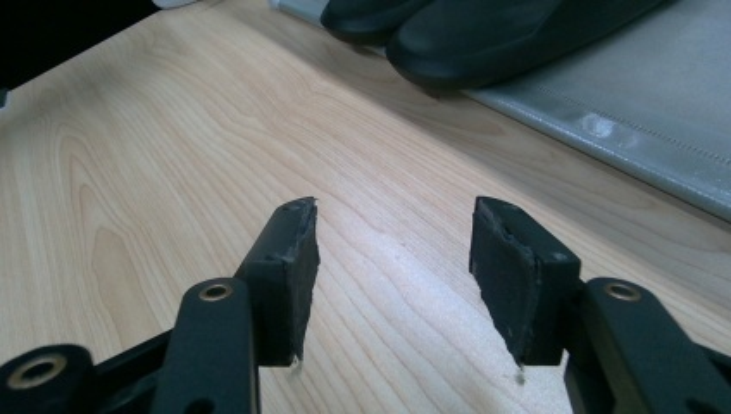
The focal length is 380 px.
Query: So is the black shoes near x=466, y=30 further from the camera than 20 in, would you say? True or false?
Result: false
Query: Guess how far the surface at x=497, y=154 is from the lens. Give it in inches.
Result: Close to 8.3 in.
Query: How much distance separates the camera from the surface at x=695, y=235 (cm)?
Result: 16.1 cm or so.
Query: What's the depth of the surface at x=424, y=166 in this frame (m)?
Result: Its depth is about 0.219 m.
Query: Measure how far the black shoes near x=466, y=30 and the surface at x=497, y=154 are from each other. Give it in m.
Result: It comes to 0.081 m.
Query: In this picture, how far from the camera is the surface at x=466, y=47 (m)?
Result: 0.218 m or so.
